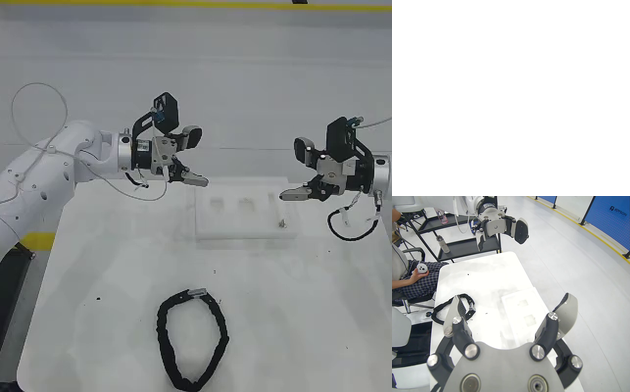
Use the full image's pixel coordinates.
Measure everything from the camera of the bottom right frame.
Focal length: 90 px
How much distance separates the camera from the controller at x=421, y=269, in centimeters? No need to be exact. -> Looks like 62 cm.
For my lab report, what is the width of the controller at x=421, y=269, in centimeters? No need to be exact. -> Close to 6 cm.
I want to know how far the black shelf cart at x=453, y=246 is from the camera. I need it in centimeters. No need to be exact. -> 109 cm, roughly.
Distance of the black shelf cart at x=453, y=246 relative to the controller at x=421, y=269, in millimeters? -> My estimate is 624 mm.
